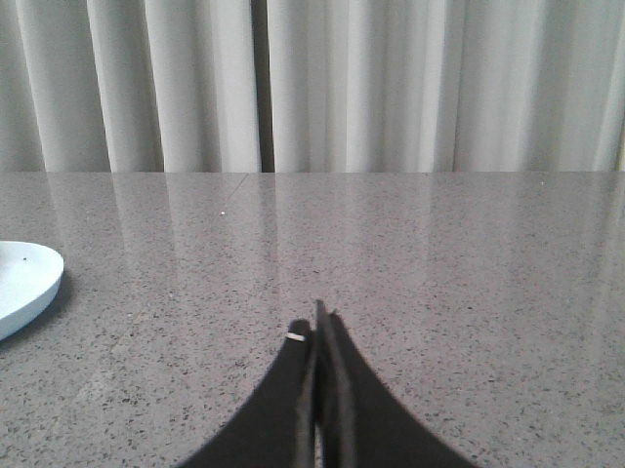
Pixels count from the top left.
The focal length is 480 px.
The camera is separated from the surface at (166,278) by 15.8 in.
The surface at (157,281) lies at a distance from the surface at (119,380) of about 5.0 in.
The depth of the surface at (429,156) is 28.4 in.
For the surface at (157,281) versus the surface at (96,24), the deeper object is the surface at (96,24).
